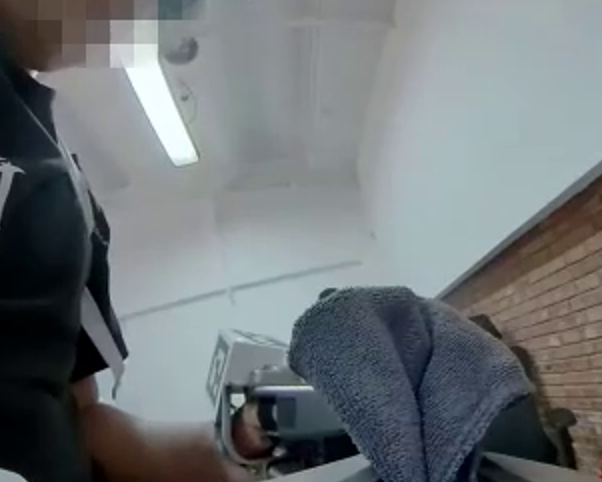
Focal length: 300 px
camera range to the cloth at (407, 407):
0.07 m
camera distance difference the spot at (183, 375) vs the spot at (577, 253):
1.74 m
the spot at (565, 337) distance from viewpoint:
0.81 m
nearer the camera, the spot at (283, 257) or the spot at (399, 125):
the spot at (399, 125)
the spot at (317, 179) depth:
3.21 m
distance from camera to the spot at (229, 287):
2.77 m
the cloth at (407, 407) distance from the spot at (229, 287):
2.80 m
